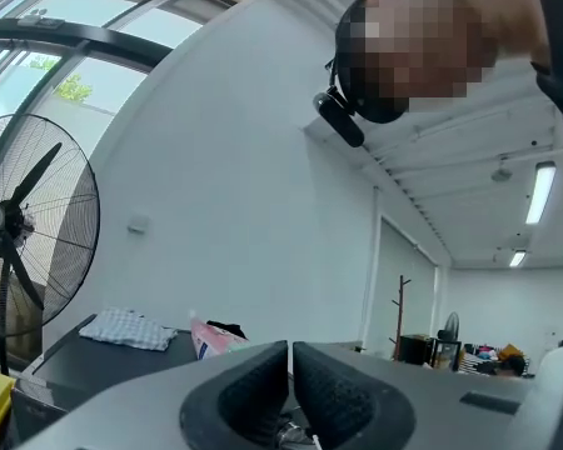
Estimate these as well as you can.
depth margin the spot at (414, 294) over the spot at (219, 315) (feet): 6.3
distance between the spot at (219, 315) and the spot at (409, 138) (feet): 8.2
farthest of the spot at (194, 160) and the spot at (412, 350): spot at (412, 350)
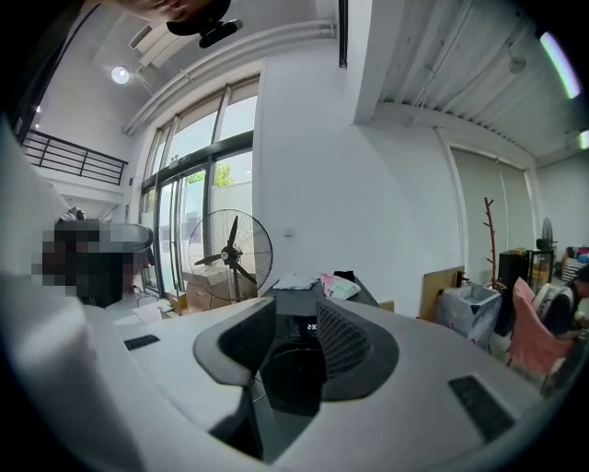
distance between the spot at (262, 266) and the spot at (338, 222) (feet): 2.9
farthest of the spot at (193, 202) and the spot at (278, 131): spot at (193, 202)
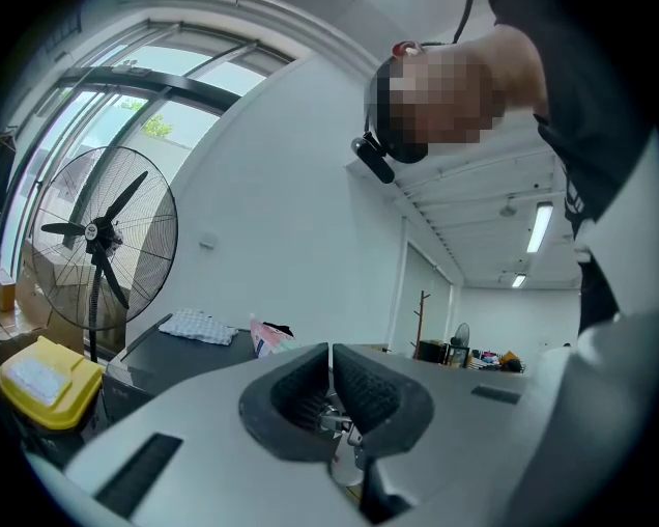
distance between the spot at (435, 168) and the spot at (326, 234) (feet): 5.5
farthest of the spot at (440, 313) and the spot at (299, 244): spot at (440, 313)
